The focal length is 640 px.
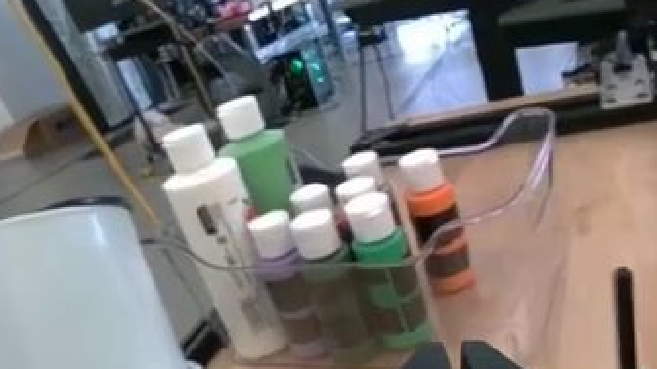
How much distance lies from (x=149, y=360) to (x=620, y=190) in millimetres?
439

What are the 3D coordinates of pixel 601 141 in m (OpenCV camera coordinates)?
(0.275, -0.044, 0.621)

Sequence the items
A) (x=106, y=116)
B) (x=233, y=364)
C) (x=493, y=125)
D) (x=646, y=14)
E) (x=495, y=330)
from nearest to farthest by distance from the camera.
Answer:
(x=495, y=330), (x=233, y=364), (x=646, y=14), (x=493, y=125), (x=106, y=116)

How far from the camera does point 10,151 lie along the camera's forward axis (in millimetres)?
5617

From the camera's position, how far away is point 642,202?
48.6 centimetres

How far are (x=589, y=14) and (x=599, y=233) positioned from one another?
61.5 cm

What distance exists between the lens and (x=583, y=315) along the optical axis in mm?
380

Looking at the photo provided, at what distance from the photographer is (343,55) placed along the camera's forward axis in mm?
5138

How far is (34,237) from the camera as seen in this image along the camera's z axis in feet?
0.611

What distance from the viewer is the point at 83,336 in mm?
187

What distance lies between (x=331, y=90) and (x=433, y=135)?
4.125 meters

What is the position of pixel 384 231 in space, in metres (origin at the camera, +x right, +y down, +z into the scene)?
(0.034, 0.028, 0.377)

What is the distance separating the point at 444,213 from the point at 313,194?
89mm

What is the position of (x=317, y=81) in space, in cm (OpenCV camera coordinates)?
(-6.3, -75.3, 481.6)

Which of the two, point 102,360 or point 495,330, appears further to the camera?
point 495,330

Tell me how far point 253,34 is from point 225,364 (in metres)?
4.636

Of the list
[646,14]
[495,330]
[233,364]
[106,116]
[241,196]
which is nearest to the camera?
[495,330]

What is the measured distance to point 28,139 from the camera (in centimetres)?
557.1

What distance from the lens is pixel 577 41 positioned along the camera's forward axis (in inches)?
39.69

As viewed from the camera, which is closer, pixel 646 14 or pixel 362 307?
pixel 362 307

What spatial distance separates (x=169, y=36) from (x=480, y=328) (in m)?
4.407

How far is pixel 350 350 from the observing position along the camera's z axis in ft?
1.315
